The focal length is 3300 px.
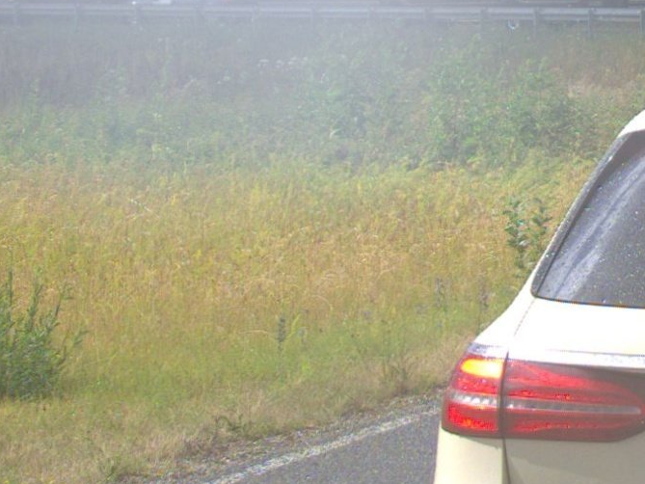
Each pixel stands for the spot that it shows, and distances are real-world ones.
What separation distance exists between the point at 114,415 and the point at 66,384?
1006mm

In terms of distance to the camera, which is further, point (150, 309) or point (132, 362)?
point (150, 309)

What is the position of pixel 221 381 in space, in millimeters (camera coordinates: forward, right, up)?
(14725, -444, -613)

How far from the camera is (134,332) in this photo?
17919 millimetres

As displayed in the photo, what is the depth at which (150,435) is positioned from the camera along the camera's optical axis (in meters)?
12.9

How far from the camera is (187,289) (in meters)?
19.3

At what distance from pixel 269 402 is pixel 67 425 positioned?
0.86m

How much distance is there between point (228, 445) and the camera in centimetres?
1218

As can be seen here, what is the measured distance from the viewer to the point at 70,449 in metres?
12.8

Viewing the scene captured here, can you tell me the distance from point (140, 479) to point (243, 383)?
360cm

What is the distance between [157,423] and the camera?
1343 cm

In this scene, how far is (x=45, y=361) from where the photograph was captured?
14.9 meters

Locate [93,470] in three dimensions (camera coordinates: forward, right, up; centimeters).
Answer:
(1180, -81, -80)

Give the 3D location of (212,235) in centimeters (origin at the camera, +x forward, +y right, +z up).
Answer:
(2274, -75, 4)

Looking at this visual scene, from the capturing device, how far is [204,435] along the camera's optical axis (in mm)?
12666

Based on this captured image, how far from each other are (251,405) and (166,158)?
17625mm

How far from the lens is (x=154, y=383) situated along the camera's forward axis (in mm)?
15077

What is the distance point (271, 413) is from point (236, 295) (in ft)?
19.4

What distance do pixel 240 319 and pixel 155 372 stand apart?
261 cm
